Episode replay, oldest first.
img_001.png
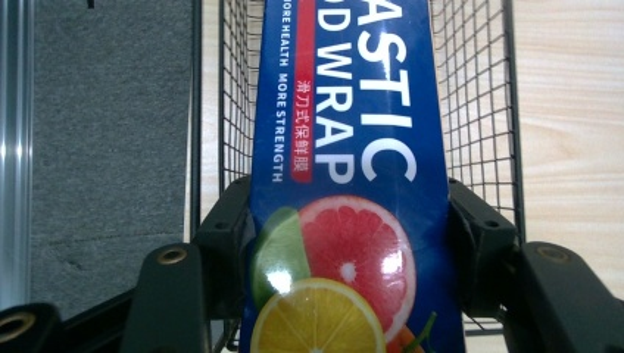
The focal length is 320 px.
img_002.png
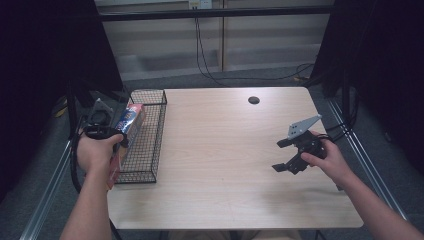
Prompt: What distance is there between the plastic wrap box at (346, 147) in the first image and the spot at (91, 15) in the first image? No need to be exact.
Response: Best guess: 116 cm.

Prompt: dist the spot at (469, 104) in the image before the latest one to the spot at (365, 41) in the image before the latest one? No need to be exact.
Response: 18 cm

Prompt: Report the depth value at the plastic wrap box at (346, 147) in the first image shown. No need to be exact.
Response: The plastic wrap box at (346, 147) in the first image shown sits about 8 cm away.

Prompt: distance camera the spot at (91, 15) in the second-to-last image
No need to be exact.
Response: 93 cm.

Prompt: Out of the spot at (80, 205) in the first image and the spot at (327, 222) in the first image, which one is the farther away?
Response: The spot at (80, 205) in the first image is the more distant one.

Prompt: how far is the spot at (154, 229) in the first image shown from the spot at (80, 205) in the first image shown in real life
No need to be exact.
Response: It's about 22 cm.

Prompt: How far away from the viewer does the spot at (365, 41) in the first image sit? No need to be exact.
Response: That's 9 cm.

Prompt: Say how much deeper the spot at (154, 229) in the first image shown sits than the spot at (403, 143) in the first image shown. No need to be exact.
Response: The spot at (154, 229) in the first image shown is 84 cm farther back.

